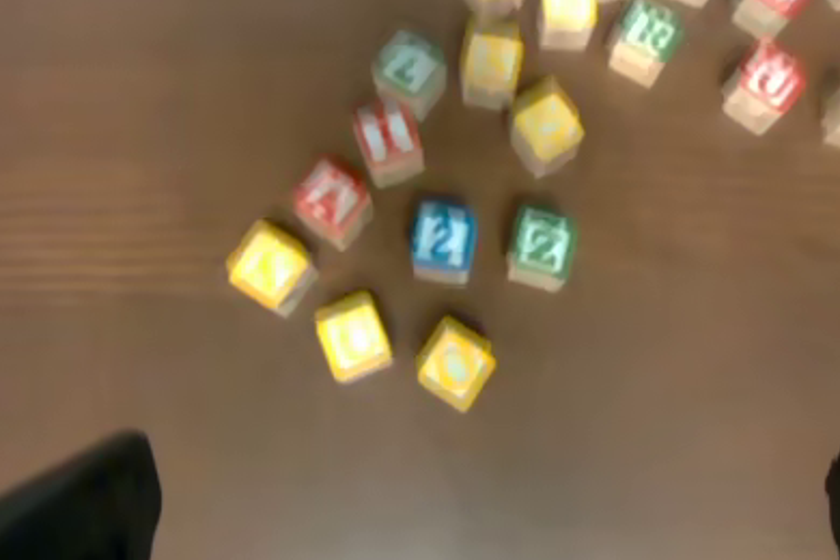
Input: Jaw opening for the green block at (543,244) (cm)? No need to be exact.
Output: About 3 cm across.
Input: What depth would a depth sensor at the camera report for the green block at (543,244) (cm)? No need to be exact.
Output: It's roughly 37 cm from the lens.
